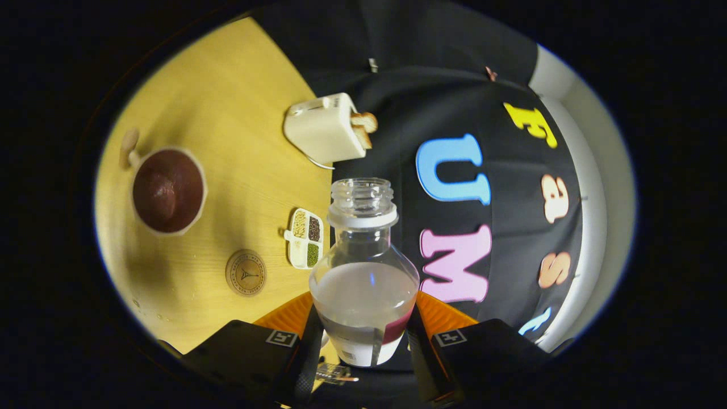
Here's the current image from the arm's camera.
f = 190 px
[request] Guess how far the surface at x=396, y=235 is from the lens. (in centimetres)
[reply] 66.8 cm.
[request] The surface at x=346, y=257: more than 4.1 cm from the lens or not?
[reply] Yes.
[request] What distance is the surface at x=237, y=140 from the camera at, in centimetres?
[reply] 26.1 cm.
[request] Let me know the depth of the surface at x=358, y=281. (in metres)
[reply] 0.085 m.
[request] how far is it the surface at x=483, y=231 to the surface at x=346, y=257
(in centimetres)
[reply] 69.4 cm.
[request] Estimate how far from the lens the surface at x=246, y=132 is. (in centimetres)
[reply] 28.1 cm.
